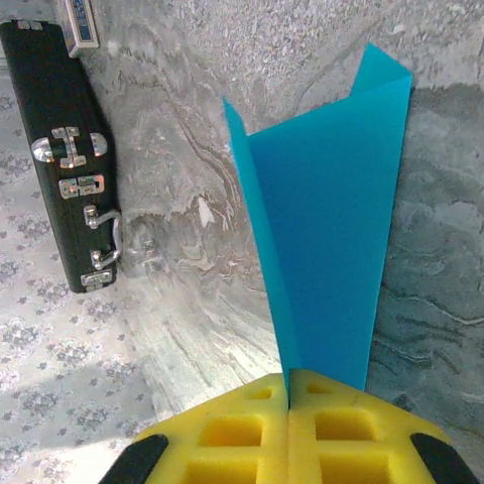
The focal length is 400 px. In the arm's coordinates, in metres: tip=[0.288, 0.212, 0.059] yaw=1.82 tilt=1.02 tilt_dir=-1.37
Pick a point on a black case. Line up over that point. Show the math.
Black case: at (62, 151)
Going straight down, the gripper lands at: (416, 330)
Error right in the image ≈ -0.353 m
Error up in the image ≈ 0.009 m
Image right, in the arm's axes = (cos(yaw), sin(yaw)) = (cos(1.82), sin(1.82)) = (-0.247, 0.969)
Image up, in the arm's axes = (-sin(yaw), cos(yaw)) = (-0.969, -0.247)
Move = error right × image right + error up × image up = -0.353 × (-0.247, 0.969) + 0.009 × (-0.969, -0.247) = (0.078, -0.344) m
Target = tip + move = (0.288, 0.212) + (0.078, -0.344) = (0.366, -0.132) m
Length of the move = √(0.078² + (-0.344)²) = 0.353 m
Already lined up (within 0.02 m)? 0.353 ≥ 0.02, so no
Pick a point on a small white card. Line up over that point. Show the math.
Small white card: at (82, 20)
Going straight down, the gripper lands at: (416, 330)
Error right in the image ≈ -0.347 m
Error up in the image ≈ 0.116 m
Image right, in the arm's axes = (cos(yaw), sin(yaw)) = (cos(1.82), sin(1.82)) = (-0.247, 0.969)
Image up, in the arm's axes = (-sin(yaw), cos(yaw)) = (-0.969, -0.247)
Move = error right × image right + error up × image up = -0.347 × (-0.247, 0.969) + 0.116 × (-0.969, -0.247) = (-0.027, -0.365) m
Target = tip + move = (0.288, 0.212) + (-0.027, -0.365) = (0.261, -0.153) m
Length of the move = √((-0.027)² + (-0.365)²) = 0.366 m
Already lined up (within 0.02 m)? 0.366 ≥ 0.02, so no
